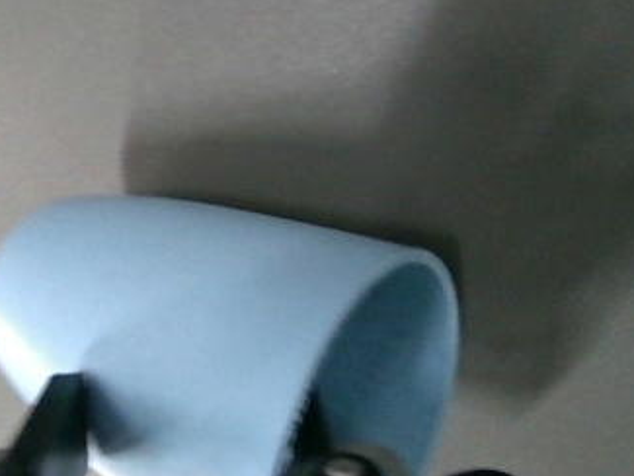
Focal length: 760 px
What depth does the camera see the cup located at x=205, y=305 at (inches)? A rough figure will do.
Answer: 6
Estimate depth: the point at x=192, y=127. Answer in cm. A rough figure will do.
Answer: 19
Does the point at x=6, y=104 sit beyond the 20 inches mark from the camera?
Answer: No
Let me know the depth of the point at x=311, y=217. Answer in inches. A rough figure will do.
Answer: 8
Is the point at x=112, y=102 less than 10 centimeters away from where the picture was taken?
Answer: No
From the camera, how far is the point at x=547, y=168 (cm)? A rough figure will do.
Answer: 15
